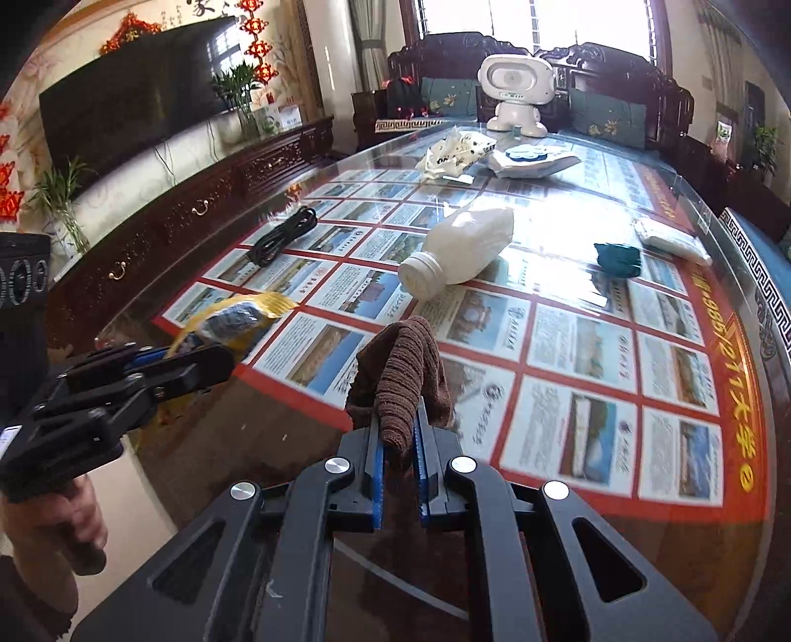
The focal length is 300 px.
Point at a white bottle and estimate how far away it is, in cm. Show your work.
Pixel: (458, 252)
Edge pixels: (436, 224), (479, 273)
Apparent size = sqrt((479 - 436)^2 + (273 - 224)^2) = 65 px
Actual size: about 5.9 cm
Depth = focal length * actual size / apparent size = 300 * 5.9 / 65 = 27.2 cm
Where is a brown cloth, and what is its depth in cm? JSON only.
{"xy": [403, 376], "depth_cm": 11.1}
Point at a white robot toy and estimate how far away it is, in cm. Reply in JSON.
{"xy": [517, 94], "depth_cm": 68.6}
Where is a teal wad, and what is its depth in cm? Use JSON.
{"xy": [618, 260], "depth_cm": 24.6}
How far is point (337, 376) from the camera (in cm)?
22.6
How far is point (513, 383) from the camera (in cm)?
20.2
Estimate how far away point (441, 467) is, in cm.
7.9
